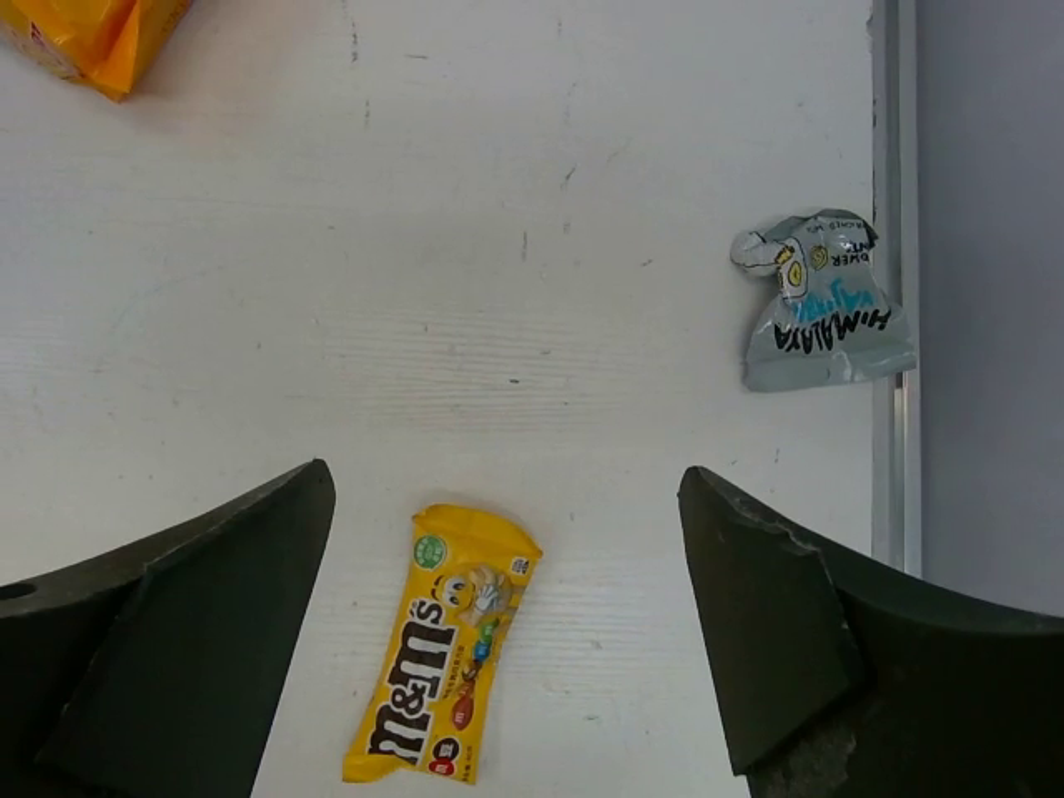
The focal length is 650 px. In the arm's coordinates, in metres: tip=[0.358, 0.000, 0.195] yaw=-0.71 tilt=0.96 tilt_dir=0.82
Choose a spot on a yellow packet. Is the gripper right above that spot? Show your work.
Yellow packet: at (474, 561)
Spot straight below the gripper: (494, 468)
Error right in the picture ~ -0.009 m
Error up in the picture ~ -0.043 m
Picture right, in the arm's axes = (cos(yaw), sin(yaw)) = (cos(-0.71), sin(-0.71)) = (0.758, -0.652)
Picture up, in the arm's axes = (-sin(yaw), cos(yaw)) = (0.652, 0.758)
Move = error right * picture right + error up * picture up = -0.009 * (0.758, -0.652) + (-0.043) * (0.652, 0.758) = (-0.035, -0.027) m
Goal = tip + move = (0.358, 0.000) + (-0.035, -0.027) = (0.323, -0.027) m
Distance to move = sqrt((-0.035)**2 + (-0.027)**2) = 0.044 m
Lined up (within 0.02 m)? 0.044 >= 0.02, so no
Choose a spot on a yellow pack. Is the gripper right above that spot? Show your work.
Yellow pack: at (97, 42)
Spot straight below the gripper: (494, 468)
Error right in the picture ~ -0.170 m
Error up in the picture ~ 0.176 m
Picture right, in the arm's axes = (cos(yaw), sin(yaw)) = (cos(-0.71), sin(-0.71)) = (0.758, -0.652)
Picture up, in the arm's axes = (-sin(yaw), cos(yaw)) = (0.652, 0.758)
Move = error right * picture right + error up * picture up = -0.170 * (0.758, -0.652) + 0.176 * (0.652, 0.758) = (-0.014, 0.244) m
Goal = tip + move = (0.358, 0.000) + (-0.014, 0.244) = (0.344, 0.244) m
Distance to move = sqrt((-0.014)**2 + 0.244**2) = 0.244 m
Lined up (within 0.02 m)? 0.244 >= 0.02, so no
